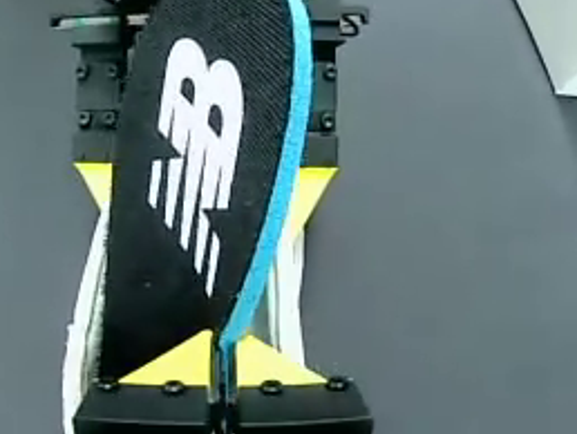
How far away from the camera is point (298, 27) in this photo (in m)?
0.095

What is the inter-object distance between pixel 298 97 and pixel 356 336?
0.165 meters

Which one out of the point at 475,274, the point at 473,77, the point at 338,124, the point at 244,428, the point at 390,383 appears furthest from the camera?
the point at 473,77

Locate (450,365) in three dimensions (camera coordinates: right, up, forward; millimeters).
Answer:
(86, -79, 229)

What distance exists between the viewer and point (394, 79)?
0.942ft

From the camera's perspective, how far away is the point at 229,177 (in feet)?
0.335

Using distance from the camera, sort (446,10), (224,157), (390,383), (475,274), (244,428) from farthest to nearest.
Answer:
(446,10) > (475,274) > (390,383) > (224,157) > (244,428)

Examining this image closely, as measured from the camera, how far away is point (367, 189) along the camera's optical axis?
0.259 m

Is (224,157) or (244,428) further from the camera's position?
(224,157)

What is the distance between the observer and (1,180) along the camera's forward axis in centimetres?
24.1

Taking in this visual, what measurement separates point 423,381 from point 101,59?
218 mm

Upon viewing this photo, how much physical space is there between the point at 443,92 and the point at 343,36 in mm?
135

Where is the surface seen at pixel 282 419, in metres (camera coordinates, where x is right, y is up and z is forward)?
(0.000, -0.036, 0.079)

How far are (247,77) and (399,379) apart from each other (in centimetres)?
18.2

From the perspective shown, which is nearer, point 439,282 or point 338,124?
point 439,282

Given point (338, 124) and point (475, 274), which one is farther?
point (338, 124)

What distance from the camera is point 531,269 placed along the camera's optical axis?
25.0 centimetres

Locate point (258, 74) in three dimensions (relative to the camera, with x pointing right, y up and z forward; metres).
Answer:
(-0.006, 0.030, 0.097)

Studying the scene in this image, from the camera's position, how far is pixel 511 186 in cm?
26.7

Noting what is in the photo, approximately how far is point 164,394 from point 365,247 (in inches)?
6.94

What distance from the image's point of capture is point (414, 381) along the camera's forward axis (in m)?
0.225

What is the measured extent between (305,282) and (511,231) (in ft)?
0.416

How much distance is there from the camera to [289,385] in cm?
9.1
